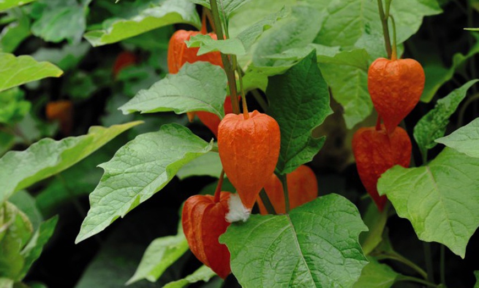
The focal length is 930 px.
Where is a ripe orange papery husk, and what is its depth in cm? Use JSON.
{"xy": [249, 151], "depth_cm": 50.0}
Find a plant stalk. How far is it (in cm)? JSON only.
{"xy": [285, 192], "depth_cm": 58.0}
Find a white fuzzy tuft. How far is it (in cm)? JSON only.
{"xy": [237, 210], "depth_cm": 54.9}
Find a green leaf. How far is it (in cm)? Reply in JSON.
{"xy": [140, 174], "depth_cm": 51.8}
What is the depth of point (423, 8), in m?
0.667
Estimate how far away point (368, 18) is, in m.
0.658
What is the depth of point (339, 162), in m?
0.793
